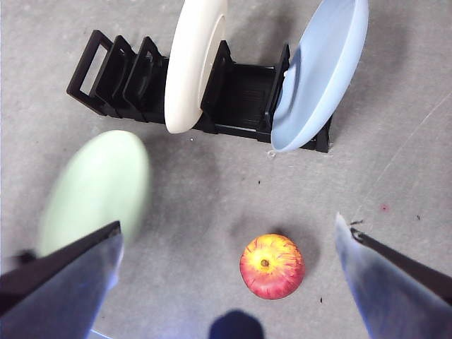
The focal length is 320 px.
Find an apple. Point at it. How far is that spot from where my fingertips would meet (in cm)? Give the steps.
Where the fingertips would meet: pixel (231, 229), depth ~ 13.4 cm
Apple: pixel (272, 264), depth ~ 34.6 cm
Forward = object depth - fingertip depth = 34.6 - 13.4 = 21.2 cm
Right of the fingertips ~ 4.4 cm
Down from the fingertips ~ 7.8 cm
Distance = sqrt(forward**2 + right**2 + down**2) = sqrt(21.2**2 + 4.4**2 + 7.8**2) = 23.0 cm
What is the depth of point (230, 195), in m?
0.449
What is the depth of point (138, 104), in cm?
49.9
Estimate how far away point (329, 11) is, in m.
0.380
